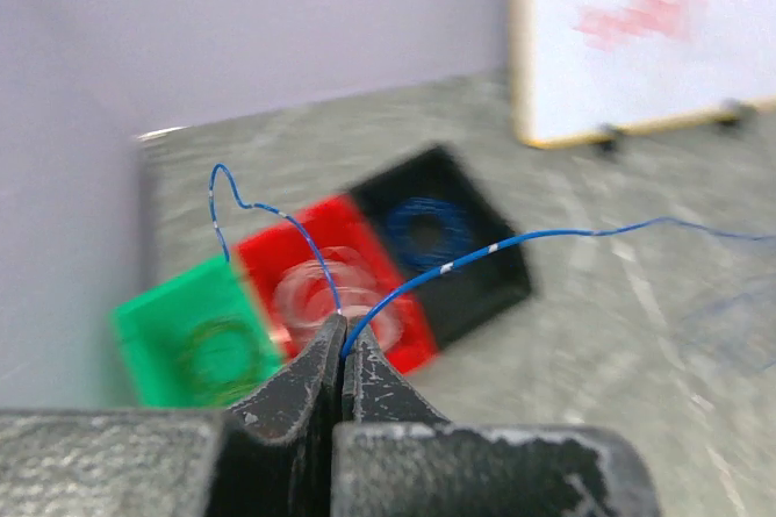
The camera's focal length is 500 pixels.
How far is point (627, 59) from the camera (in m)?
0.534
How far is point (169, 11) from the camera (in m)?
0.521
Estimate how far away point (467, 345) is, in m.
0.505
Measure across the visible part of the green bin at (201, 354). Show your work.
Actual span: about 12.3 cm
Edge pixels: (130, 375), (257, 313)
Span in pixels = sqrt((257 - 130)^2 + (375 - 313)^2) = 141 px
